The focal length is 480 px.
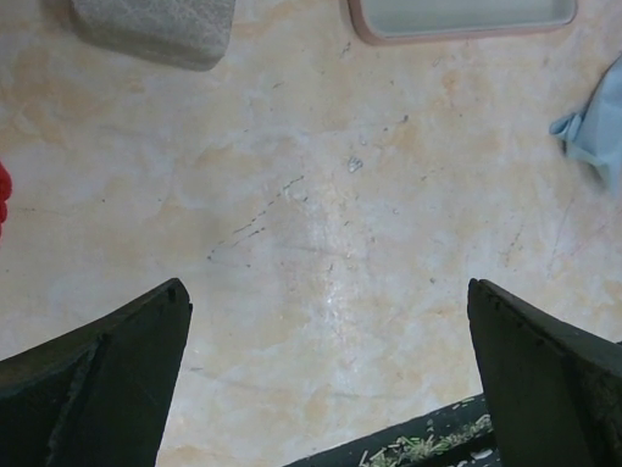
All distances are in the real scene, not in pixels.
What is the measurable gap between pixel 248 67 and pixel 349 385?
190mm

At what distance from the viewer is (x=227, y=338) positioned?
25.7cm

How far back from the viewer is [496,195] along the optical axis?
0.31m

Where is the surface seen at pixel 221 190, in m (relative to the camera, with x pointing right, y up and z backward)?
(-0.047, 0.022, -0.250)

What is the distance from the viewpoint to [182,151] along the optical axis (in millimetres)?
242

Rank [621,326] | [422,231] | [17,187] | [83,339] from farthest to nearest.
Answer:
[621,326]
[422,231]
[17,187]
[83,339]

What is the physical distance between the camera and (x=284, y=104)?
0.848 feet

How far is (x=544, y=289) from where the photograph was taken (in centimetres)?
33.3

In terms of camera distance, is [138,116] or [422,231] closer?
[138,116]

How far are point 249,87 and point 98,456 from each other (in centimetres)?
19.9

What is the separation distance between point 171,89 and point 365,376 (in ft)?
0.64

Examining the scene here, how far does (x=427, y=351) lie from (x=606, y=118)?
0.693 ft

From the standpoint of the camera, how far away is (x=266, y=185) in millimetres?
258

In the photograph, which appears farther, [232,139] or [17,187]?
[232,139]

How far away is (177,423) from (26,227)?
0.402ft

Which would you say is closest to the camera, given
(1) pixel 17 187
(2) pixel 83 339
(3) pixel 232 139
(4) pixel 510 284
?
(2) pixel 83 339

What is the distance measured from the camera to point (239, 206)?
254 mm

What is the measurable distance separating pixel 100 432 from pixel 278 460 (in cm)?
20.0

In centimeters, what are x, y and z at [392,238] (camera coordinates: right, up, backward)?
(4.9, -0.3, -28.7)

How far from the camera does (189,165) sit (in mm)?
244

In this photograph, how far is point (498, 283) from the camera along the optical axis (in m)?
0.32

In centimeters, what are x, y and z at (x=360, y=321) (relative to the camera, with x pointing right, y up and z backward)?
(3.0, -5.2, -28.4)

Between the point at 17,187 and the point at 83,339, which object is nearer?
the point at 83,339
